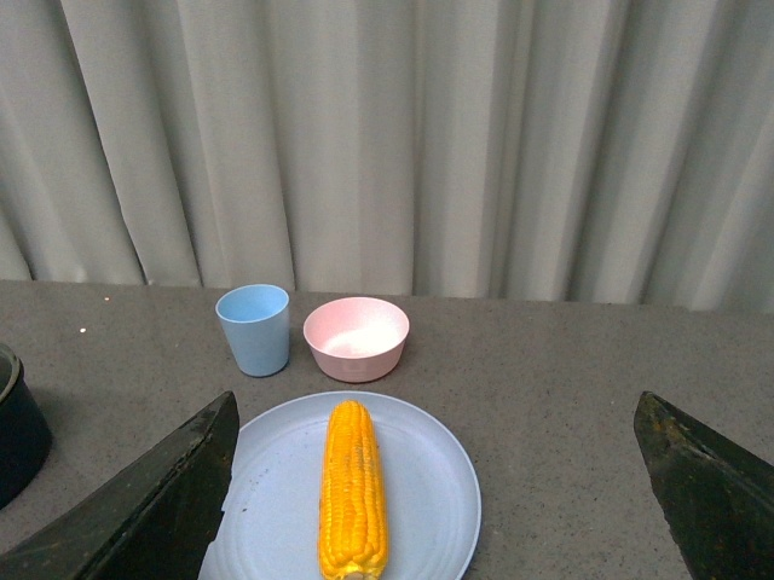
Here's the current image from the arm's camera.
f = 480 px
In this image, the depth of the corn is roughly thirty-two centimetres.
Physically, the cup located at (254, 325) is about ten centimetres in length.
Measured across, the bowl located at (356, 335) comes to eleven centimetres.
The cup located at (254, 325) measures seven centimetres across.
